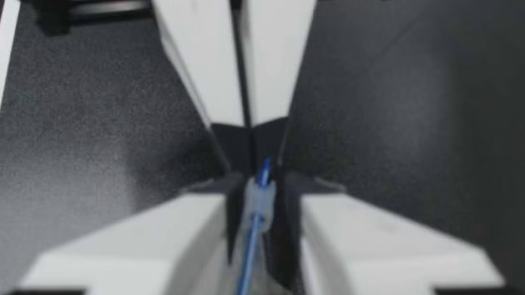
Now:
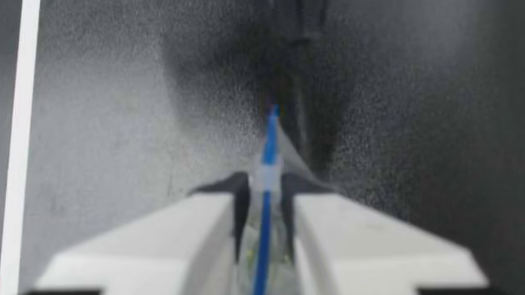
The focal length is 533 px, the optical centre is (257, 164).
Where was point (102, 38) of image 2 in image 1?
[62, 138]
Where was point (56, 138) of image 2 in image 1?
[5, 240]
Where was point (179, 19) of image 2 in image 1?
[142, 119]
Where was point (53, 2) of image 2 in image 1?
[14, 103]
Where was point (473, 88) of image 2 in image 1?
[440, 186]
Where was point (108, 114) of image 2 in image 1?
[62, 214]
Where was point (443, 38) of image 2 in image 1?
[407, 137]
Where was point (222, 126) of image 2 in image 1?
hidden
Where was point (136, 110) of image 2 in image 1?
[92, 211]
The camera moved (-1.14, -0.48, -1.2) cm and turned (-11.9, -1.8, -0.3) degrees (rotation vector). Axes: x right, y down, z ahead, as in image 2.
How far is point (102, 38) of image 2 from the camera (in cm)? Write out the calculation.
Match in image 1: (62, 138)
Lens distortion: small
Without the rotation = (62, 138) rotated by (11.9, 1.8, 0.3) degrees = (75, 24)
Disparity in x = 75 - 102 = -27 px
Pixels from centre = 75 - 257 = -182 px
Depth = (focal length * move right - pixels from centre * move ahead) / disparity = (533 * (-1.14) - (-182) * (-1.2)) / (-27) = (-607.62 - 218.4) / (-27) = -826.02 / (-27) = 30.6 cm
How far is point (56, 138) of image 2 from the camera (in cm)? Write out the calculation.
Match in image 1: (5, 240)
Lens distortion: small
Without the rotation = (5, 240) rotated by (11.9, 1.8, 0.3) degrees = (27, 127)
Disparity in x = 27 - 56 = -29 px
Pixels from centre = 27 - 257 = -230 px
Depth = (focal length * move right - pixels from centre * move ahead) / disparity = (533 * (-1.14) - (-230) * (-1.2)) / (-29) = (-607.62 - 276) / (-29) = -883.62 / (-29) = 30.5 cm
